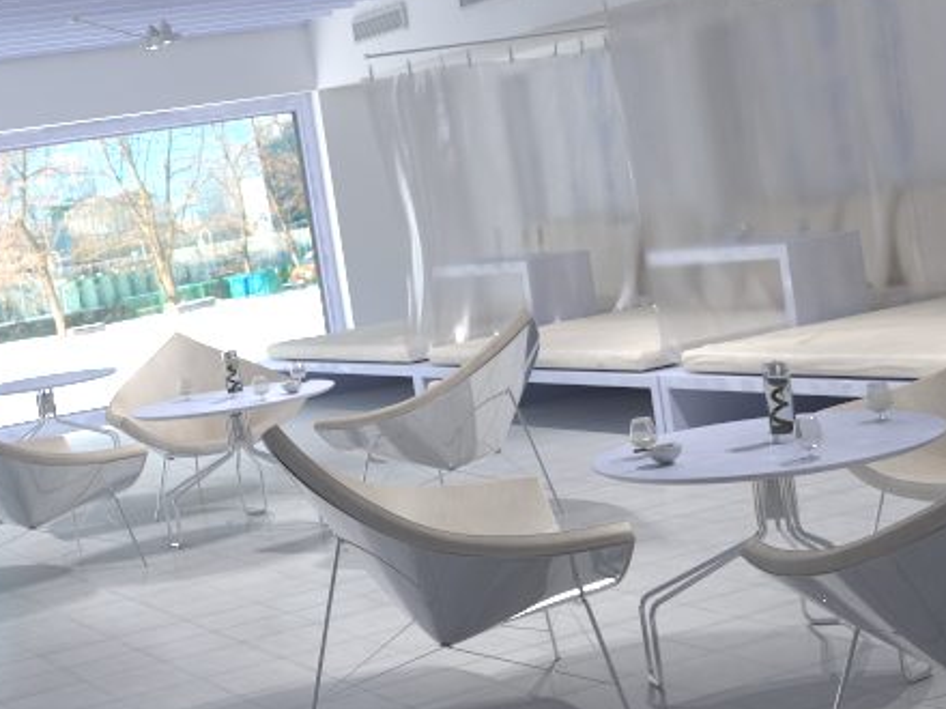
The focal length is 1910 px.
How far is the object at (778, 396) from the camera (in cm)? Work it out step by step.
Edge pixels: (769, 360), (780, 441)
True size ≈ 19.4 cm
Apparent size = √((780 − 769)² + (441 − 360)²) = 82 px
Distance = focal length × true size ÷ apparent size = 1910 × 19.4 ÷ 82 = 451.9 cm
